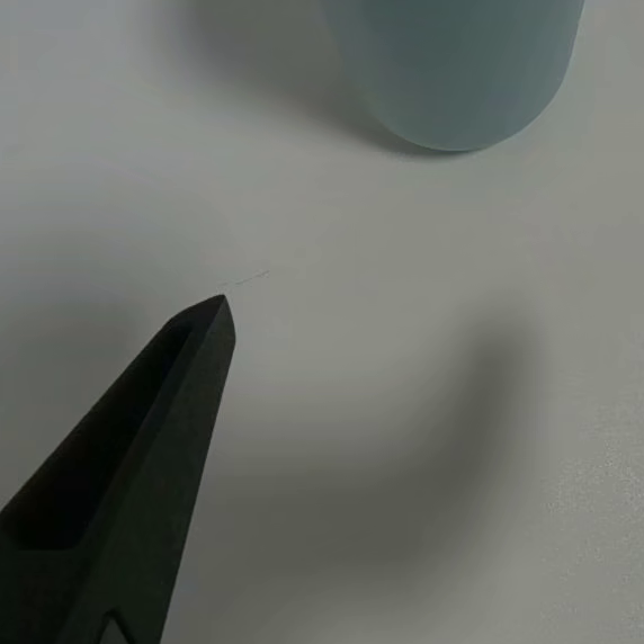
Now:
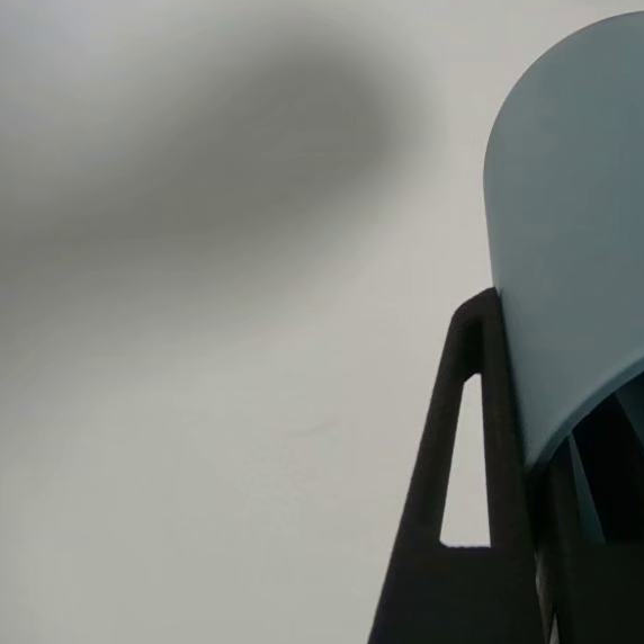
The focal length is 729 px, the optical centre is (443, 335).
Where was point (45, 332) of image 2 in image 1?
out of view
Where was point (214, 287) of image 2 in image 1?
[124, 122]
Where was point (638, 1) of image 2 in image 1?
out of view
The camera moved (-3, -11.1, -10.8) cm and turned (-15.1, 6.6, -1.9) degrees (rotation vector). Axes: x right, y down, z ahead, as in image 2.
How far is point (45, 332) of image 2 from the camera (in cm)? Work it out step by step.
Match in image 1: out of view, so can't triangulate
Depth by eye ~ 30.2 cm
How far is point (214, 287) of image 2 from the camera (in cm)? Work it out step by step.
Match in image 1: (124, 122)
Lens distortion: small
Without the rotation = (124, 122) rotated by (15.1, -6.6, 1.9) degrees = (-21, -148)
Disparity in y = -148 - 287 = -435 px
Pixels from centre = -148 - 335 = -483 px
Depth = (focal length * move down - pixels from centre * move ahead) / disparity = (729 * (-11.1) - (-483) * (-10.8)) / (-435) = (-8091.9 - 5216.4) / (-435) = -13308.3 / (-435) = 30.6 cm
